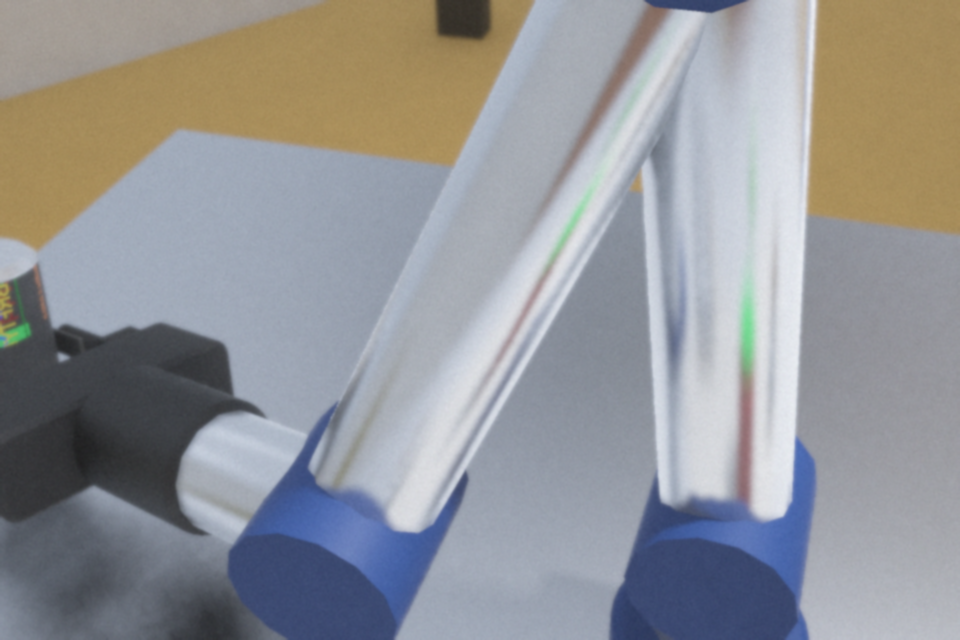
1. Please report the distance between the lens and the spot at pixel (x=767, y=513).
38.2 cm
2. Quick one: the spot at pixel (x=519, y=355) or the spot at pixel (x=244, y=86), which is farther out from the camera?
The spot at pixel (x=244, y=86)
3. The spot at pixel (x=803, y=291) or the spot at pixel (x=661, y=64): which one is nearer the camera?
The spot at pixel (x=661, y=64)
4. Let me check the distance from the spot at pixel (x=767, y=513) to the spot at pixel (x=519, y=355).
12.2 cm
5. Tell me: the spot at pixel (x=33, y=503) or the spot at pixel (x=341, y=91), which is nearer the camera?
The spot at pixel (x=33, y=503)
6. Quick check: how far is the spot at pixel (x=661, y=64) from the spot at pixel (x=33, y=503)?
31.3 cm
